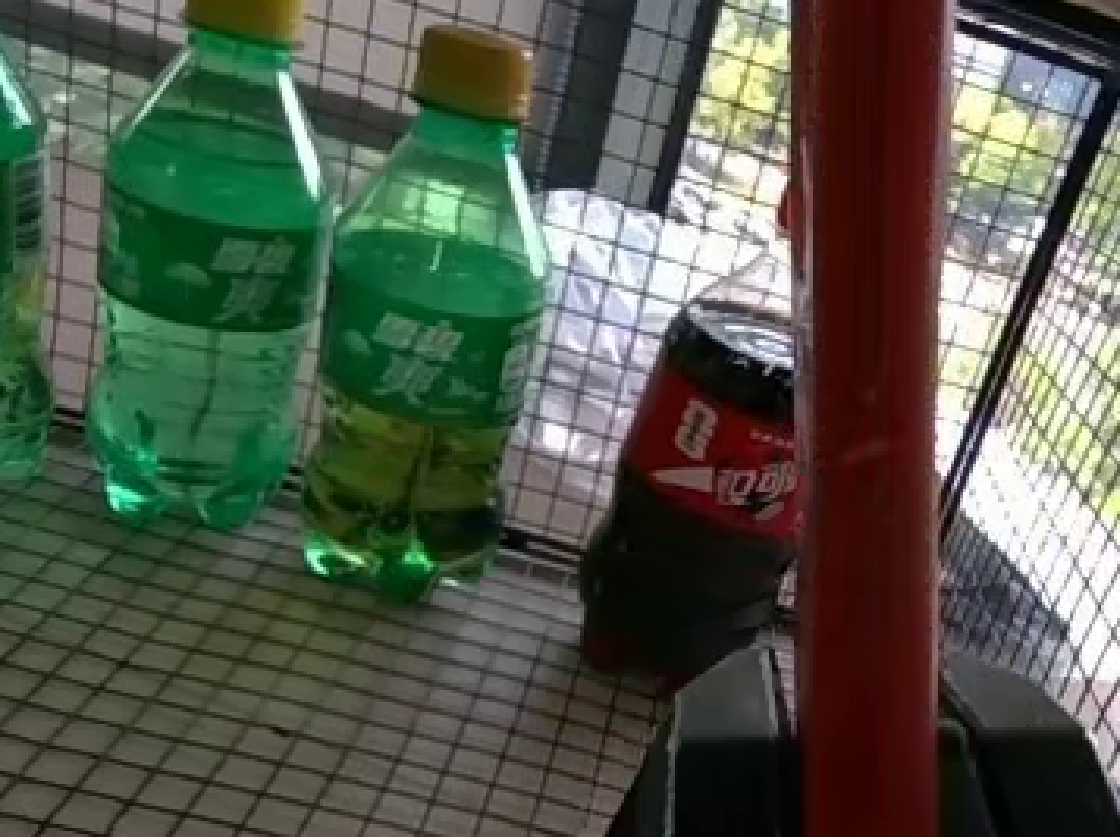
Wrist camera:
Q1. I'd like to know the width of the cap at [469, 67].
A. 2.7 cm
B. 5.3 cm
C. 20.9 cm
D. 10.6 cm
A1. A

